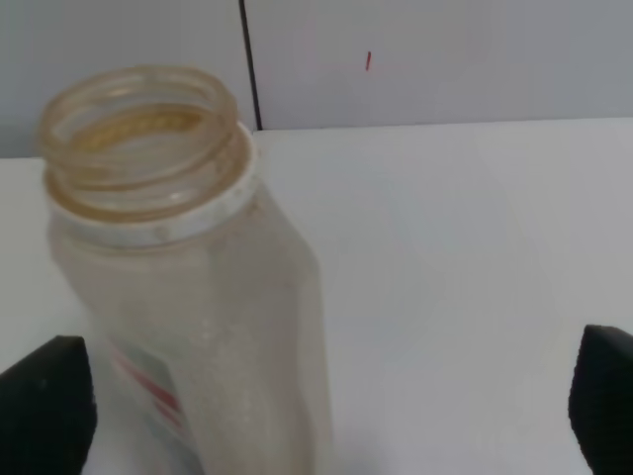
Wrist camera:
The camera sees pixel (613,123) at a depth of 0.388 meters.
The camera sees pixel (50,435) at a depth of 0.101 meters.
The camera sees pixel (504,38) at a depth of 0.357 meters.
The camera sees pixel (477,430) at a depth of 0.220 meters.
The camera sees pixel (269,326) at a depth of 0.268 meters.
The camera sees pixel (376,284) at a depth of 0.283 meters.
